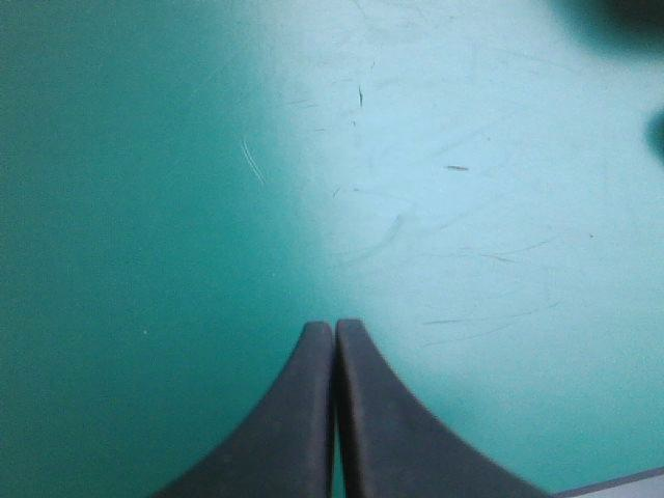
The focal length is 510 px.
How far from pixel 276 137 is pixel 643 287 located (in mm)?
150

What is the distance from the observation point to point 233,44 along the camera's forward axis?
20.8cm

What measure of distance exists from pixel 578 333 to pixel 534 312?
1.7 centimetres

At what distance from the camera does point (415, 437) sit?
2.81 inches

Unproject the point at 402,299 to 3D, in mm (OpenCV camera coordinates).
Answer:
(28, 29, 194)

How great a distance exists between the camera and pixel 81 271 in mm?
197

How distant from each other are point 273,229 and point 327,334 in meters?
0.096

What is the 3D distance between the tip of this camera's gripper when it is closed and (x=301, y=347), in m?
0.021

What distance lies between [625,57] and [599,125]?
0.099 ft

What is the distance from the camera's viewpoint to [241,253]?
197 mm

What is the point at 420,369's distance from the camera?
19.1 cm

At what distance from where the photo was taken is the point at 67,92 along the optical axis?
8.12 inches

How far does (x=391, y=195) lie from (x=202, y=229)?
0.244ft

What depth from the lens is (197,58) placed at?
0.681 ft

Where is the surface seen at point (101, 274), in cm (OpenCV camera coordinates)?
(-8.6, 1.9, 19.7)

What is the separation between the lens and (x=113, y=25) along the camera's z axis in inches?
8.25

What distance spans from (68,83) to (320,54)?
0.101 metres

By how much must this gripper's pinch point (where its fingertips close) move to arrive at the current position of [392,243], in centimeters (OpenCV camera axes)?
(2.3, -2.4, 7.7)

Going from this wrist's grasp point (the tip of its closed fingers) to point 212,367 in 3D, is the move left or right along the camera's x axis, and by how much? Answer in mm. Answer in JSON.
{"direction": "left", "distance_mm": 45}

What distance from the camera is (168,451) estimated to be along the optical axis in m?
0.189

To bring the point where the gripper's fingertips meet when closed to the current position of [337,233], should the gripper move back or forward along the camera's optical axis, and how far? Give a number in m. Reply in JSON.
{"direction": "forward", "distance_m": 0.078}

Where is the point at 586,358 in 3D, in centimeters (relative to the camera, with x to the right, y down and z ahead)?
(9.5, 5.0, 19.0)
